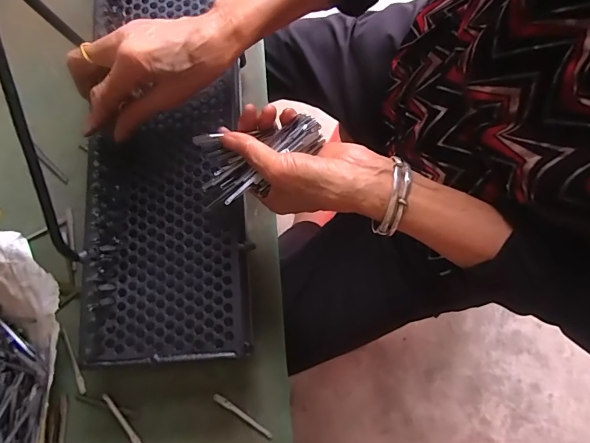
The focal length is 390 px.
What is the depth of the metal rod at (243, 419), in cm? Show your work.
Edges: (213, 395), (272, 438)
Actual span ≈ 7.2 cm
Span in pixels = √((272 − 213)² + (438 − 395)²) = 73 px
Depth = focal length × actual span ÷ span in pixels = 390 × 7.2 ÷ 73 = 38.5 cm
